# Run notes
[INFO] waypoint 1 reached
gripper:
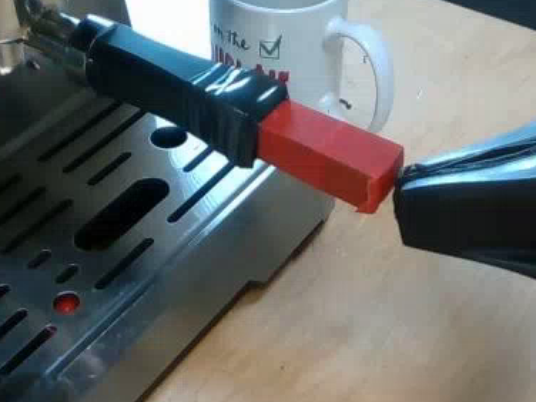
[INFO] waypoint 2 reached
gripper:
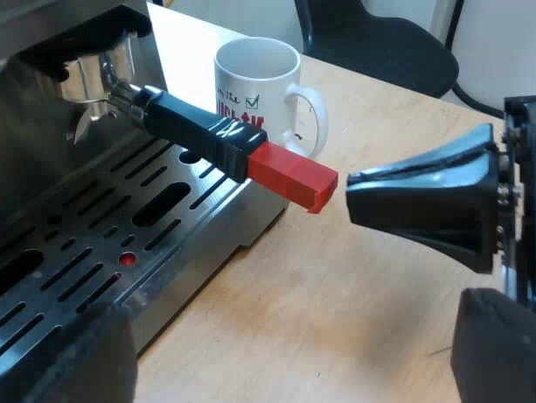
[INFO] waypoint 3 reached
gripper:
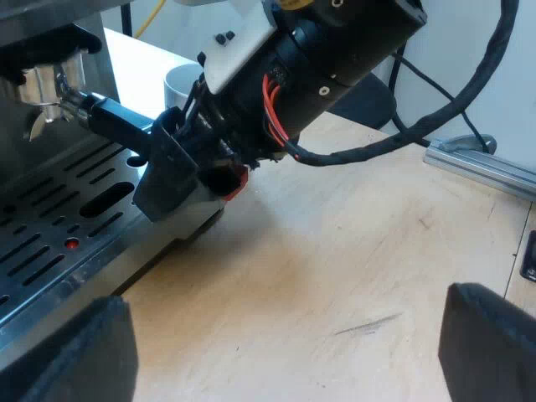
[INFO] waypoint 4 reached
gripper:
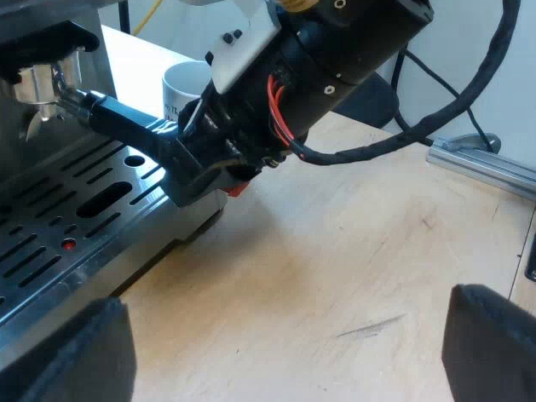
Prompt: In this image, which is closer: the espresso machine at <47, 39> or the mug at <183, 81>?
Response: The espresso machine.

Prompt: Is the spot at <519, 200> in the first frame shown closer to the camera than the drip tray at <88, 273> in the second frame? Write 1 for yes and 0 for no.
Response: 1

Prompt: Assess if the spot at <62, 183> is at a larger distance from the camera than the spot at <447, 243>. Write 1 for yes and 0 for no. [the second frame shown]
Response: 1

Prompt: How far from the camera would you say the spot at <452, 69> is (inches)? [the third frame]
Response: About 53.6 in.

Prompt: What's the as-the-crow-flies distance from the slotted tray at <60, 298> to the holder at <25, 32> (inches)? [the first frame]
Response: About 4.3 in.

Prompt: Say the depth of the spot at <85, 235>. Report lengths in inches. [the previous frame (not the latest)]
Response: About 15.8 in.

